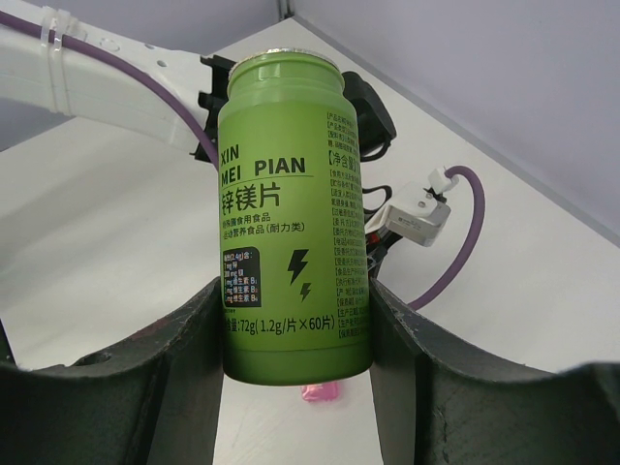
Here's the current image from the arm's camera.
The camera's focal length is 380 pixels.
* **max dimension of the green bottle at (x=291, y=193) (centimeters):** 10
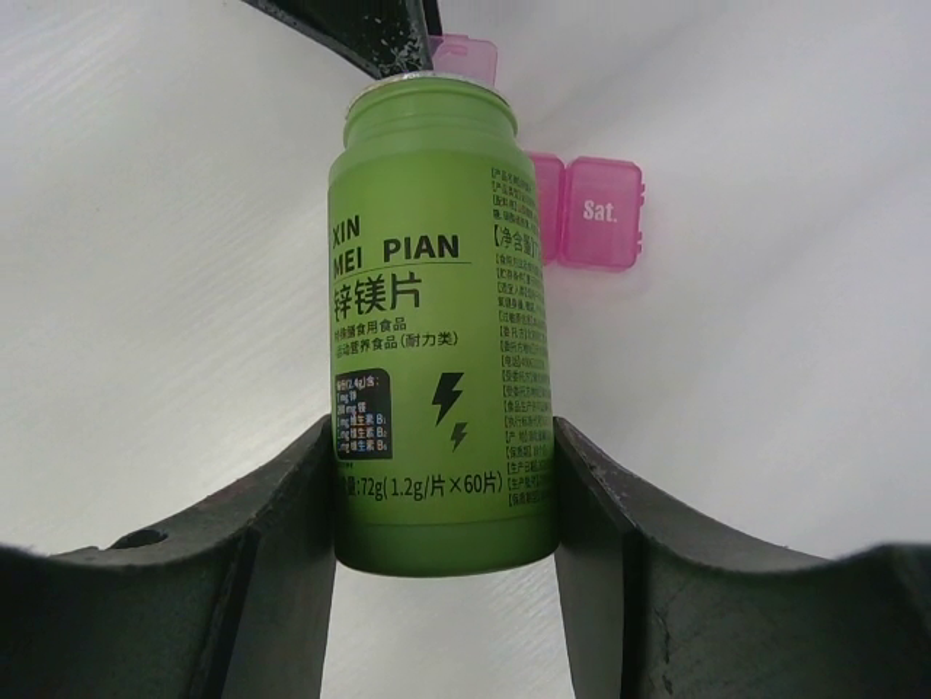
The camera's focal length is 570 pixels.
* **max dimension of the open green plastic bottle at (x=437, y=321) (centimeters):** 10
